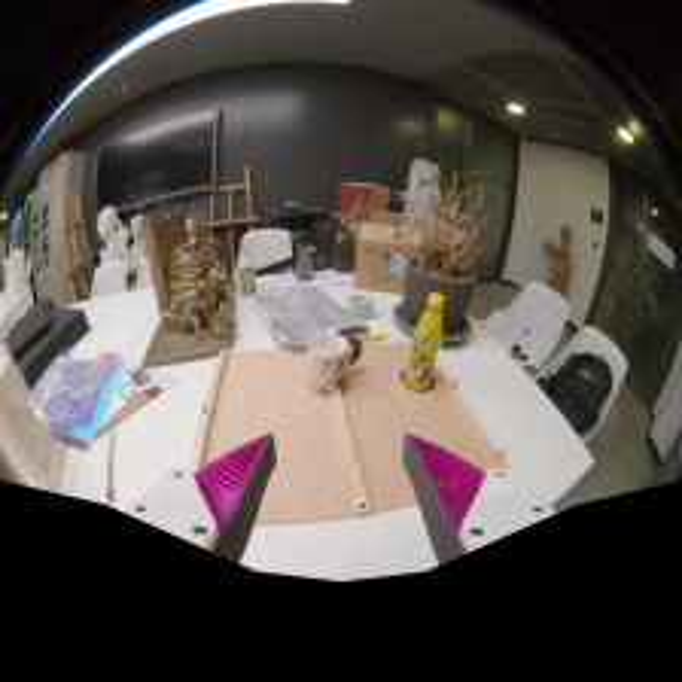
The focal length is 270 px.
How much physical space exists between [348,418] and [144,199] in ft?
8.994

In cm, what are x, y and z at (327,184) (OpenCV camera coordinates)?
(-14.0, -153.1, 229.7)

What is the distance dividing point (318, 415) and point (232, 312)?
485 mm

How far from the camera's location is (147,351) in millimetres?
610

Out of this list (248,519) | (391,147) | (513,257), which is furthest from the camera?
(513,257)

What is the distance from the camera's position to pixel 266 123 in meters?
1.789

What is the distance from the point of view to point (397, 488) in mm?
390

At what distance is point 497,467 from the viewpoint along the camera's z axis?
40.2 centimetres

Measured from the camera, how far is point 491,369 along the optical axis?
68.1 centimetres

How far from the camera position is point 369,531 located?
1.074 ft

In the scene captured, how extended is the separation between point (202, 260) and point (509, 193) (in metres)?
4.205

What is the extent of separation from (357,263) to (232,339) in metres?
0.572

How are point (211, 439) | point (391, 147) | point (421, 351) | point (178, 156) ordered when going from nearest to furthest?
point (211, 439), point (421, 351), point (178, 156), point (391, 147)

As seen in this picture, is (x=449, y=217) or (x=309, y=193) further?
(x=309, y=193)

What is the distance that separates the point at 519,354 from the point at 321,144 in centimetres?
243.5

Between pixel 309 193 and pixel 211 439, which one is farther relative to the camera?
pixel 309 193

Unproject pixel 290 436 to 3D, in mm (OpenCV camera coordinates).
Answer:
(-96, 182, 474)

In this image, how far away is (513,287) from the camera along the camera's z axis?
12.091 feet

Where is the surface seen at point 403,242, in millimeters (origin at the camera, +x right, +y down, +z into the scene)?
(241, -382, 970)

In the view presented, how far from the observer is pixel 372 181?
2377 millimetres

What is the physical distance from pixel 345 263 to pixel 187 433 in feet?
6.119

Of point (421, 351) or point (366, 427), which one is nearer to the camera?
point (366, 427)

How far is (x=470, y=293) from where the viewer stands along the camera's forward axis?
0.726 m
